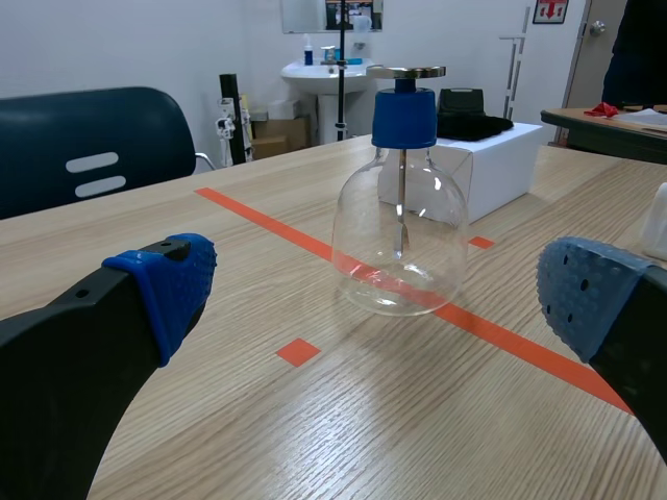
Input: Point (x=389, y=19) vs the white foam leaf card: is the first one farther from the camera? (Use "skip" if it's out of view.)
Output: skip
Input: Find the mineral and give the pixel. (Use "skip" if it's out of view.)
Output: skip
Input: Locate the flask and estimate the distance from the camera (m). (Use "skip" if it's out of view.)
Output: (x=400, y=218), 0.244m
